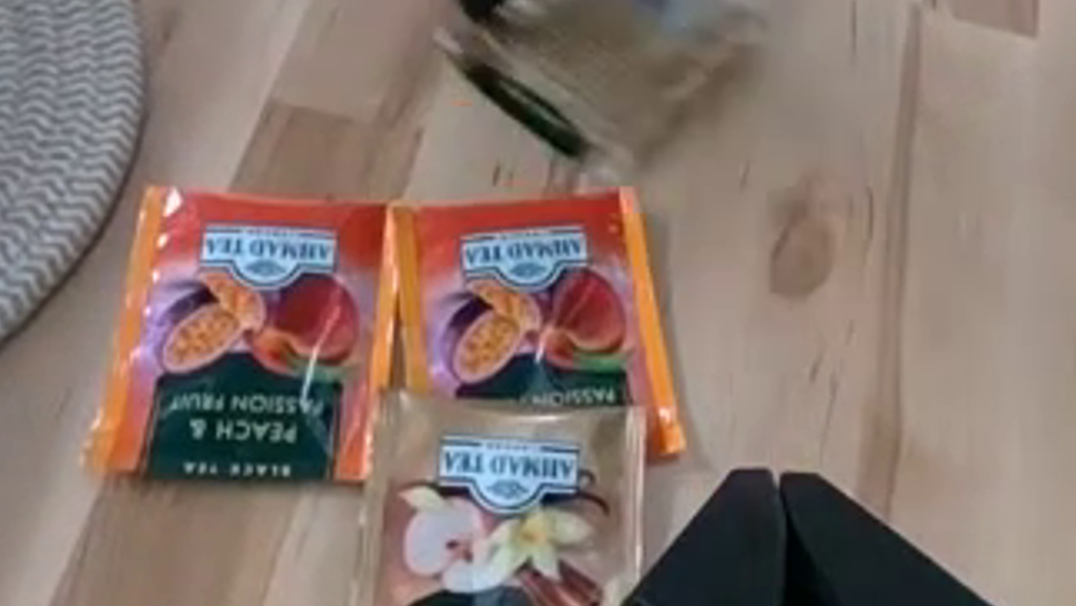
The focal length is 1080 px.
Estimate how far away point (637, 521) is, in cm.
26.1
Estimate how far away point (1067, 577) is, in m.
0.275
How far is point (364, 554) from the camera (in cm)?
24.7
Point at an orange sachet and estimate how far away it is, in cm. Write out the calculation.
Position in the image: (254, 331)
Opposite edges: (121, 329), (386, 350)
Apparent size = √((386 - 121)² + (350 - 329)²) = 266 px
Actual size ≈ 6.3 cm
Distance = focal length · actual size / apparent size = 1080 · 6.3 / 266 = 25.6 cm
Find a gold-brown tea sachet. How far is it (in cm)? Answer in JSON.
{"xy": [498, 577], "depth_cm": 24.8}
